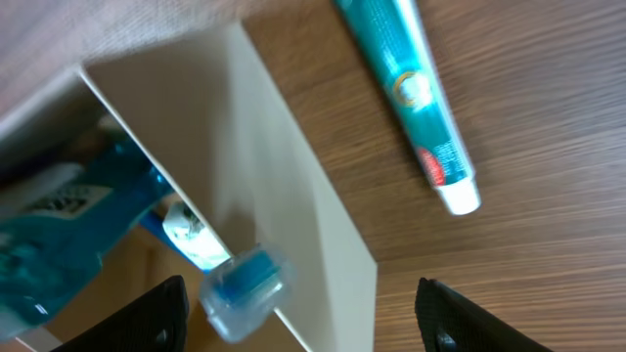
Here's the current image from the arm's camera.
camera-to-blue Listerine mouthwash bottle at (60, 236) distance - 12.0 cm
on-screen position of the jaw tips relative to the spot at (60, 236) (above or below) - below
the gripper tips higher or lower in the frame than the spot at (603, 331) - higher
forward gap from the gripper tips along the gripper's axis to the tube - 8.6 cm
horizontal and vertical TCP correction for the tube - right 3.3 cm, up 7.5 cm
